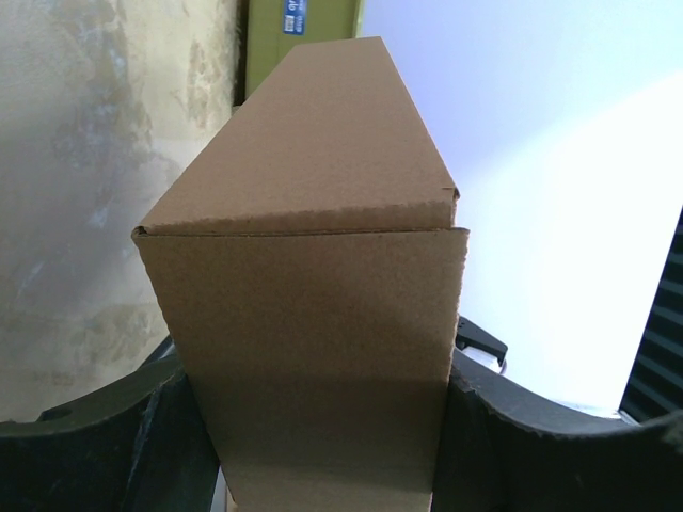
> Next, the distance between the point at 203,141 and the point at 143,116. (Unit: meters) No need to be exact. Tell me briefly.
Approximately 0.16m.
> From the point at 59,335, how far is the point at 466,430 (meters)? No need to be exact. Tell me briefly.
About 0.25m, straight-line.
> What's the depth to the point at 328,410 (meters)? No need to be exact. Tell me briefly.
Looks like 0.11m.
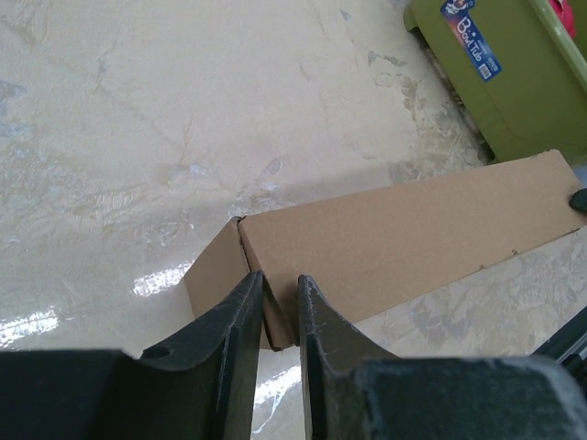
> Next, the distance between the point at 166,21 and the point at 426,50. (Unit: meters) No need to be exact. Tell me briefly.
Approximately 0.38m.
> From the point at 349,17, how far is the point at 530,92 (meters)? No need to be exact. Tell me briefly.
About 0.26m, straight-line.
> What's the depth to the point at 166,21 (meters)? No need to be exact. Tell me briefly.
Looks like 0.38m.
